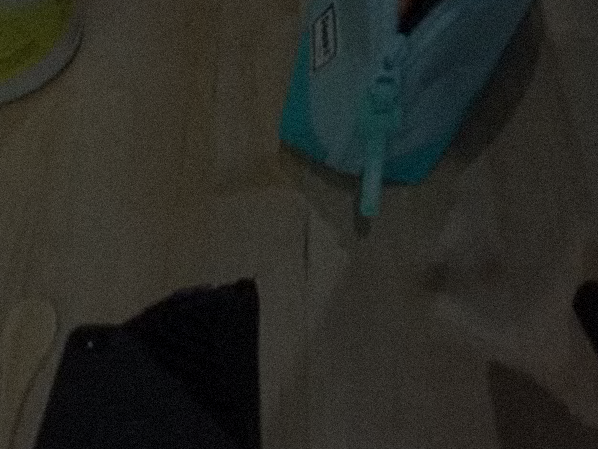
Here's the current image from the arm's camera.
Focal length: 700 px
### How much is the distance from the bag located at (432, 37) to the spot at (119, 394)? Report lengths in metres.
0.192 meters

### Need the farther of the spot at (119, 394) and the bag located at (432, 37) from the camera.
the bag located at (432, 37)

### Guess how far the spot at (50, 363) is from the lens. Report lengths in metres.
0.308 meters

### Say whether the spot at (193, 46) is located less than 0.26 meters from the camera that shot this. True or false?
false

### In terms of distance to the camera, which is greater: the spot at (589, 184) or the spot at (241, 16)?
the spot at (241, 16)

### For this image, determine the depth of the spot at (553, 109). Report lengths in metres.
0.363 meters

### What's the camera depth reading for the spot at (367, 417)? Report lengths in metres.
0.292 meters

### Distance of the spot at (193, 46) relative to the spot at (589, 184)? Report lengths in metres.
0.222 meters

